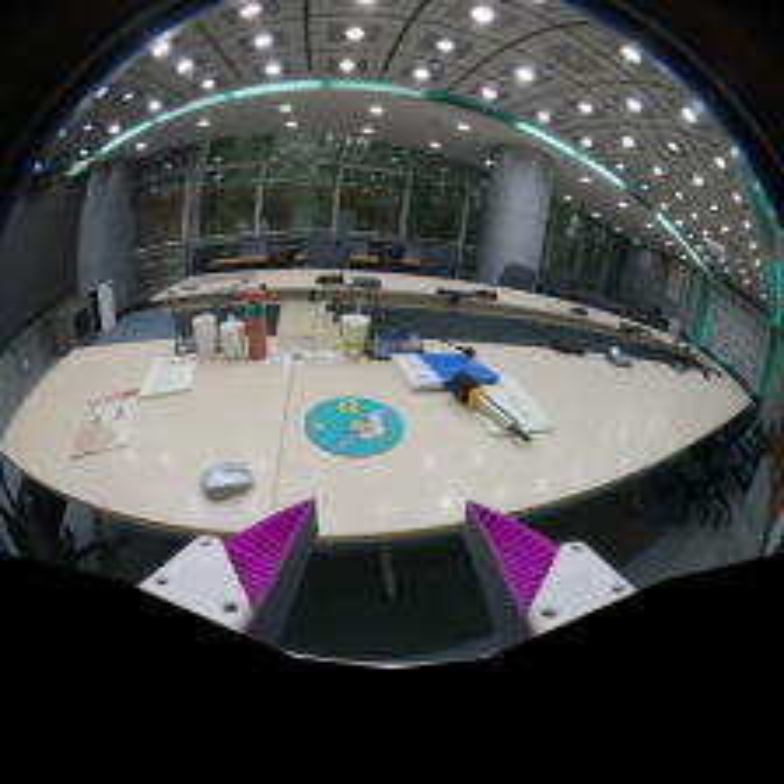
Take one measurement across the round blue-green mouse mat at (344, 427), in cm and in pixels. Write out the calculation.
Physical size ≈ 21.2 cm
Edges: (306, 427), (400, 427)
Size in the image = 400 - 306 = 94 px
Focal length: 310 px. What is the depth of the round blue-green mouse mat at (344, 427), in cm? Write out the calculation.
Distance = focal length × physical size / size in the image = 310 × 21.2 / 94 = 69.9 cm
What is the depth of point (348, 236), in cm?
500.2
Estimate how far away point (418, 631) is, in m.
0.895
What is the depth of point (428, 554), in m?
1.234
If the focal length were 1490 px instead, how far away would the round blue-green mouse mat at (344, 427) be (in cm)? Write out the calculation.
Distance = focal length × physical size / size in the image = 1490 × 21.2 / 94 = 336.0 cm
